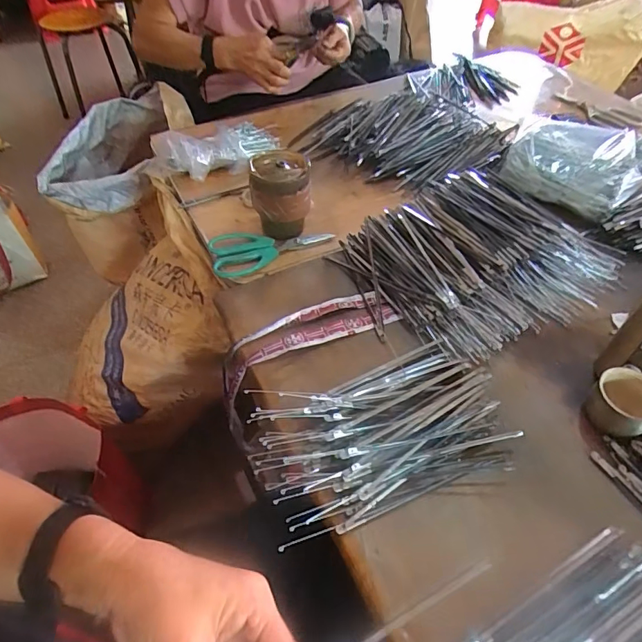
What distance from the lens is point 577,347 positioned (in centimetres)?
56.6

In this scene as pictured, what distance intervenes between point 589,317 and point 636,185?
31.3 centimetres

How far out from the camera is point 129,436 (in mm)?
943

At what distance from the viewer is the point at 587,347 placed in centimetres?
56.7

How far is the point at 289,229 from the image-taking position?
0.687 meters

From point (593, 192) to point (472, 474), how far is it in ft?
1.653

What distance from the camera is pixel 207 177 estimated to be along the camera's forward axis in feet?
2.557

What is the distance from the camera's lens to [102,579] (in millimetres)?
259

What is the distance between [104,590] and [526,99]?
1164 mm

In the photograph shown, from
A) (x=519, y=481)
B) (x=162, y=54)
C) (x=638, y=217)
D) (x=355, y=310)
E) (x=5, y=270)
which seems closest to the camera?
(x=519, y=481)

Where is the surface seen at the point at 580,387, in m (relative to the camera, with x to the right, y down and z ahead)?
(0.299, 0.076, 0.532)

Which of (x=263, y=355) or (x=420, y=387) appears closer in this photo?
(x=420, y=387)

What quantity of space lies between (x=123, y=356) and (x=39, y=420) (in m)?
0.201

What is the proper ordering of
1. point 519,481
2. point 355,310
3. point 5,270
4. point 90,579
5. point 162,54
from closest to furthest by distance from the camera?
point 90,579 → point 519,481 → point 355,310 → point 162,54 → point 5,270

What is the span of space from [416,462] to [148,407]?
0.596 m

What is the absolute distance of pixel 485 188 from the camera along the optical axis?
2.207 ft

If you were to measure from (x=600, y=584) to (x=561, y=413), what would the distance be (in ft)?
0.577

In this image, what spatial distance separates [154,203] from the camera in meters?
0.969

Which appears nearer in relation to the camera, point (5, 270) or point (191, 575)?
point (191, 575)

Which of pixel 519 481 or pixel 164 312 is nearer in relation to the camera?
pixel 519 481

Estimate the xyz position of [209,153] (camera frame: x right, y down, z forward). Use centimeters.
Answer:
(-18.5, -27.8, 76.7)

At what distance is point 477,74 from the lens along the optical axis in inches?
42.45

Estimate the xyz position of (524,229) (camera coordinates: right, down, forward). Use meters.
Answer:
(0.264, -0.119, 0.597)
